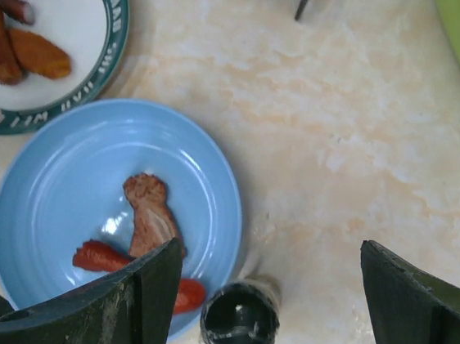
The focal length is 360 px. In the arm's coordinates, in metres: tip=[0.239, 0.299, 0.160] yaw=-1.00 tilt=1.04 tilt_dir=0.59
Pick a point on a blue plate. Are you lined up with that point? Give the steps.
Blue plate: pixel (56, 196)
Spot straight below the gripper: (281, 253)
Gap right in the picture ≈ -0.189 m
Gap up in the picture ≈ 0.046 m
Picture right, in the arm's axes = (cos(yaw), sin(yaw)) = (cos(-1.00), sin(-1.00)) = (0.540, -0.841)
Picture up, in the arm's axes = (-sin(yaw), cos(yaw)) = (0.841, 0.540)
Move = gap right * picture right + gap up * picture up = -0.189 * (0.540, -0.841) + 0.046 * (0.841, 0.540) = (-0.063, 0.184) m
Target = tip + move = (0.239, 0.299) + (-0.063, 0.184) = (0.176, 0.483) m
Length of the move = sqrt((-0.063)^2 + 0.184^2) = 0.194 m
Lined up (within 0.02 m)? 0.194 >= 0.02, so no
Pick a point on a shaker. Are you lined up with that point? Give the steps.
Shaker: pixel (241, 320)
Spot straight below the gripper: (281, 253)
Gap right in the picture ≈ -0.018 m
Gap up in the picture ≈ -0.037 m
Picture right, in the arm's axes = (cos(yaw), sin(yaw)) = (cos(-1.00), sin(-1.00)) = (0.540, -0.841)
Picture up, in the arm's axes = (-sin(yaw), cos(yaw)) = (0.841, 0.540)
Move = gap right * picture right + gap up * picture up = -0.018 * (0.540, -0.841) + (-0.037) * (0.841, 0.540) = (-0.041, -0.005) m
Target = tip + move = (0.239, 0.299) + (-0.041, -0.005) = (0.198, 0.294) m
Length of the move = sqrt((-0.041)^2 + (-0.005)^2) = 0.041 m
Lined up (within 0.02 m)? 0.041 >= 0.02, so no
